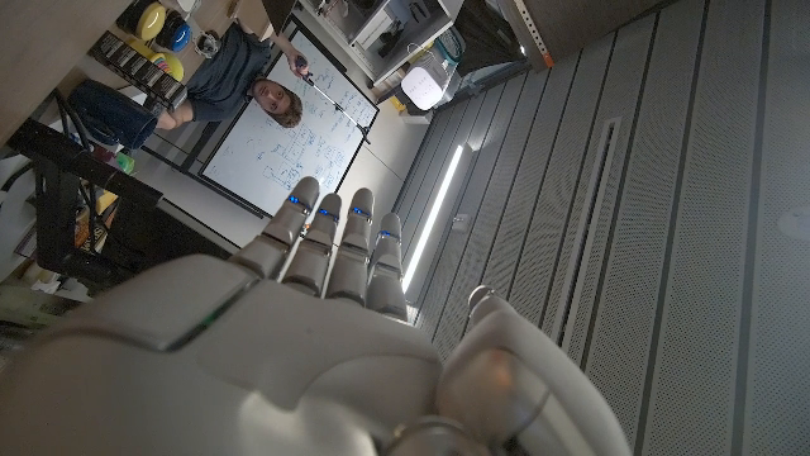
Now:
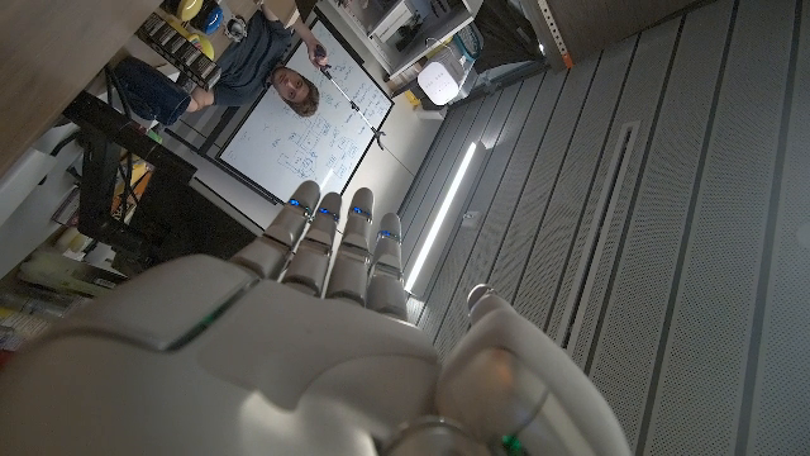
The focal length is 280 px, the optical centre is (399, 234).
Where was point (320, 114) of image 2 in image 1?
[305, 124]
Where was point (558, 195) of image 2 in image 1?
[546, 194]
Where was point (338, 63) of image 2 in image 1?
[321, 72]
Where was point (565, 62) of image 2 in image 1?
[545, 62]
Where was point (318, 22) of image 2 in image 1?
[298, 32]
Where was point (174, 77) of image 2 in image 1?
[139, 99]
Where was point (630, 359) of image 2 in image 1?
[624, 356]
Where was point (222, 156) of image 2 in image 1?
[205, 172]
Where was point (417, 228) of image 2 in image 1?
[408, 233]
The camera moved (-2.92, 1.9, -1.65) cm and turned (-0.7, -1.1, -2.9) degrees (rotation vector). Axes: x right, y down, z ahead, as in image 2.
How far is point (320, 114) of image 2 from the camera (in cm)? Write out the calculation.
In image 1: (305, 124)
Lens distortion: small, but non-square pixels can throw off triangulation
Depth by eye ≈ 205.3 cm
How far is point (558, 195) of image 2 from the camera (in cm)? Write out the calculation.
In image 1: (546, 194)
Lens distortion: small
With the camera's turn undone = (546, 194) rotated by (0.7, 1.1, 2.9) degrees = (555, 198)
Parallax in x = 555 - 558 = -3 px, too small to triangulate
Depth by eye ≈ 163.3 cm
